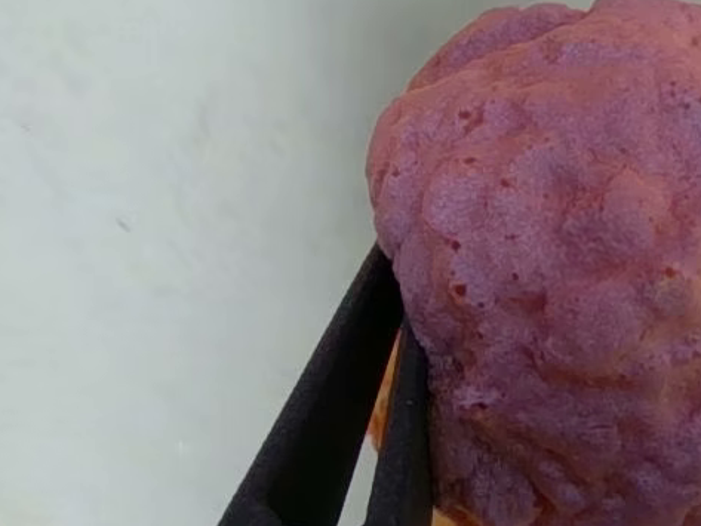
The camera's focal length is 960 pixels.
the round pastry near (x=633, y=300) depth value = 3.6 inches
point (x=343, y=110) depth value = 7.6 inches
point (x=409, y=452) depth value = 3.9 inches
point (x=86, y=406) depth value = 8.5 inches
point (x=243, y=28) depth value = 7.8 inches
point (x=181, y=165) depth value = 8.0 inches
